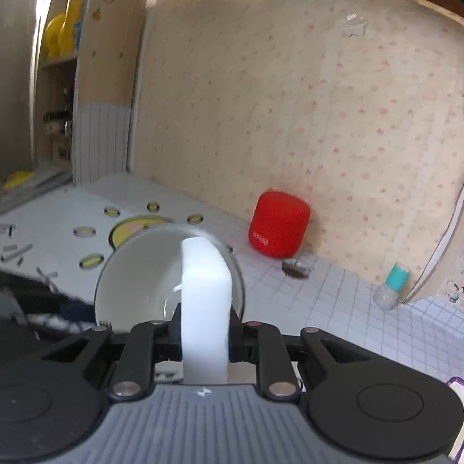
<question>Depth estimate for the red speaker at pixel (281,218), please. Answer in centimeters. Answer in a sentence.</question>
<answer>Along the camera's viewing axis, the red speaker at pixel (281,218) is 34.2 cm out.</answer>
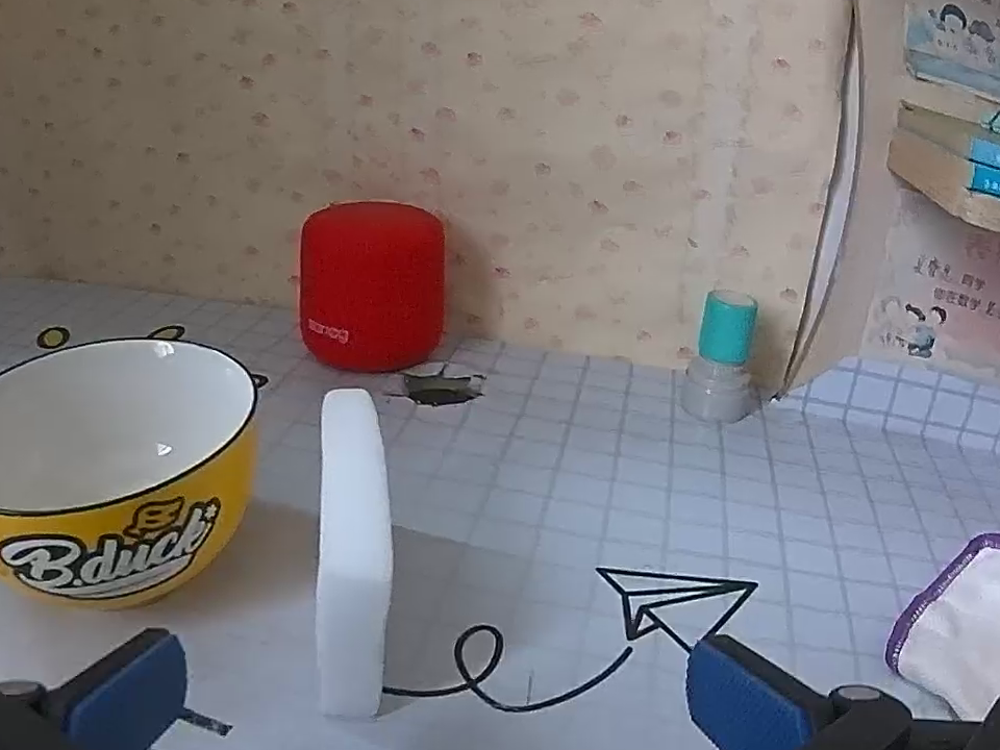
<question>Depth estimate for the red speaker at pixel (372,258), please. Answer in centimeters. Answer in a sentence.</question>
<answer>Along the camera's viewing axis, the red speaker at pixel (372,258) is 38.5 cm out.</answer>
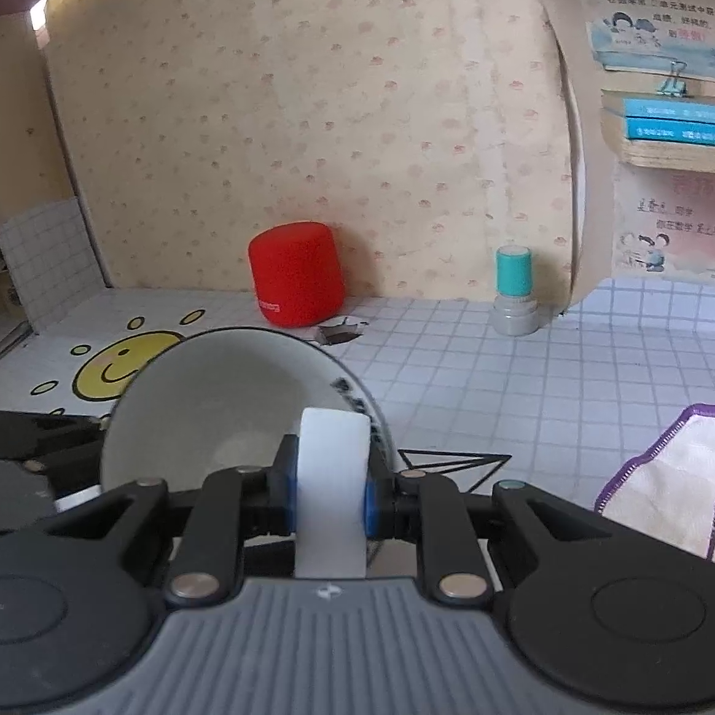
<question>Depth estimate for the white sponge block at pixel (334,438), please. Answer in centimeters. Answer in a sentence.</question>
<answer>Along the camera's viewing axis, the white sponge block at pixel (334,438) is 10.9 cm out.</answer>
